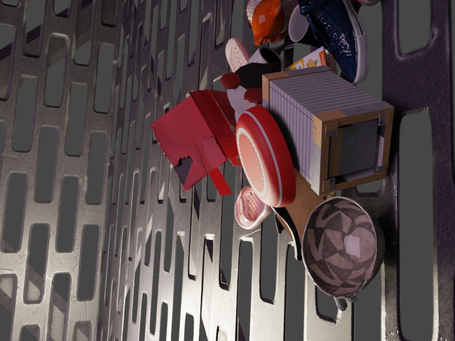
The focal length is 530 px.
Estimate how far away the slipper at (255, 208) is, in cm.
134.1
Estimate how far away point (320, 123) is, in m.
0.937
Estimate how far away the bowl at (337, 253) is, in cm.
97.2
